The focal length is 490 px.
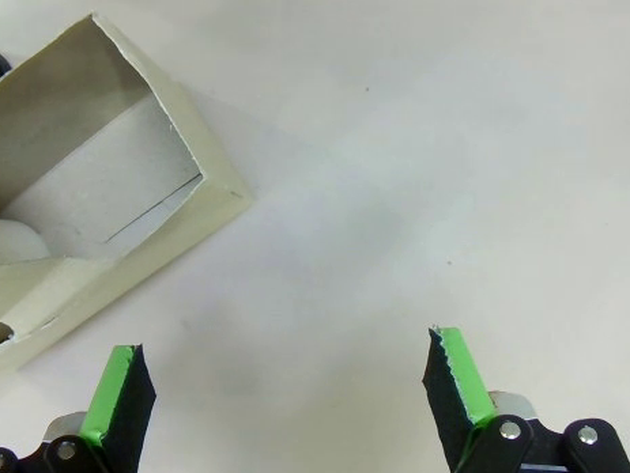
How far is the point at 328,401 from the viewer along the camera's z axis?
9.38 inches

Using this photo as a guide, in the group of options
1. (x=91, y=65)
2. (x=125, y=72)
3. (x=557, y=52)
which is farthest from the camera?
(x=557, y=52)

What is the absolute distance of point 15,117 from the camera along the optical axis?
0.188m

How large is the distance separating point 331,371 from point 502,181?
0.128m

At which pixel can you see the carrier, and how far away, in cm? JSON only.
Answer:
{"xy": [79, 205], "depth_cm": 25.1}

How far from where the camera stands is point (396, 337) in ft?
0.778

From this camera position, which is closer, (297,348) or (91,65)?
(91,65)

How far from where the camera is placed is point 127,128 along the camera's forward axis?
0.821ft

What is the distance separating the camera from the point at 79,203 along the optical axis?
25.1 centimetres

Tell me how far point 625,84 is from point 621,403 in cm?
17.6

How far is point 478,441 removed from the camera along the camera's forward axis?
90 mm

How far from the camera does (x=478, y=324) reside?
23.4 cm

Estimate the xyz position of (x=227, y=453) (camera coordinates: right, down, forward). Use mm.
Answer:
(-44, 115, 241)

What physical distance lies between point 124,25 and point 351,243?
0.180 meters

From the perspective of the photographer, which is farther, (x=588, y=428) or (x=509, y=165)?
(x=509, y=165)

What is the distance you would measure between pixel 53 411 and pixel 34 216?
0.115 m

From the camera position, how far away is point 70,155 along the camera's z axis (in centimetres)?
25.2

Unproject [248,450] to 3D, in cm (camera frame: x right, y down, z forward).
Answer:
(-3.3, 11.2, 24.0)
